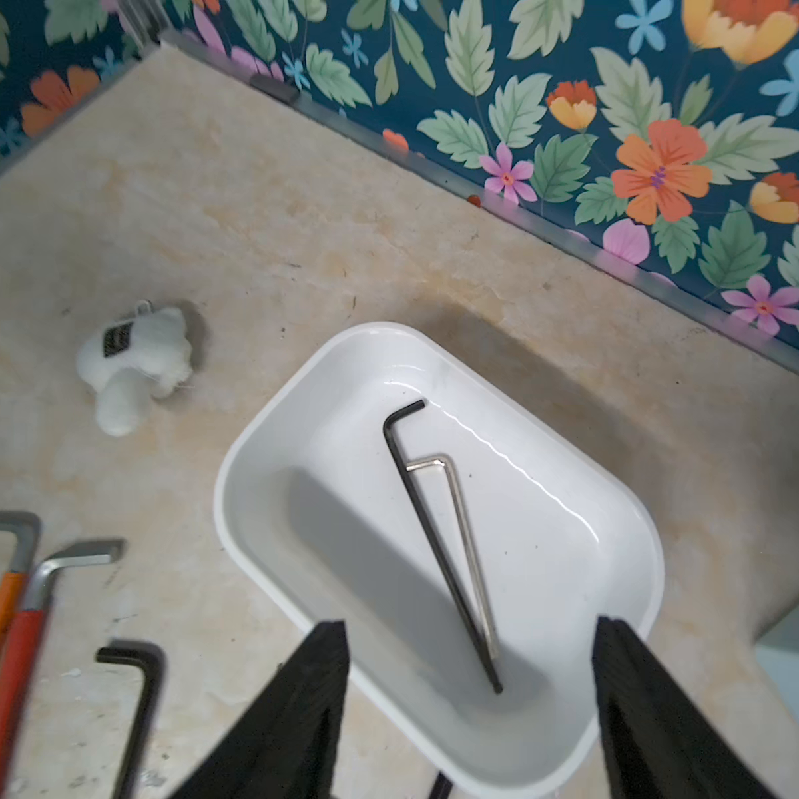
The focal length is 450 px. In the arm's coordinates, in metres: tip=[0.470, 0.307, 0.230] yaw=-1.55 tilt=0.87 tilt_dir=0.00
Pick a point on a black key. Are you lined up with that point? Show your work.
Black key: at (439, 548)
Going straight down, the gripper lands at: (440, 618)
Offset right in the picture ≈ -0.001 m
Offset up in the picture ≈ 0.039 m
Picture right, in the arm's axes = (cos(yaw), sin(yaw)) = (cos(-1.55), sin(-1.55)) = (0.021, -1.000)
Picture up, in the arm's axes = (-sin(yaw), cos(yaw)) = (1.000, 0.021)
Move = offset right × picture right + offset up × picture up = -0.001 × (0.021, -1.000) + 0.039 × (1.000, 0.021) = (0.039, 0.002) m
Target = tip + move = (0.470, 0.307) + (0.039, 0.002) = (0.509, 0.309) m
Length of the move = √(0.039² + 0.002²) = 0.039 m
Lined up (within 0.02 m)? 0.039 ≥ 0.02, so no
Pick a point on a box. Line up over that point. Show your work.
Box: at (242, 457)
Going straight down, the gripper lands at: (440, 618)
Offset right in the picture ≈ -0.117 m
Offset up in the picture ≈ 0.080 m
Picture right, in the arm's axes = (cos(yaw), sin(yaw)) = (cos(-1.55), sin(-1.55)) = (0.021, -1.000)
Picture up, in the arm's axes = (-sin(yaw), cos(yaw)) = (1.000, 0.021)
Move = offset right × picture right + offset up × picture up = -0.117 × (0.021, -1.000) + 0.080 × (1.000, 0.021) = (0.078, 0.119) m
Target = tip + move = (0.470, 0.307) + (0.078, 0.119) = (0.548, 0.426) m
Length of the move = √(0.078² + 0.119²) = 0.142 m
Lined up before the move (within 0.02 m)? 0.142 ≥ 0.02, so no
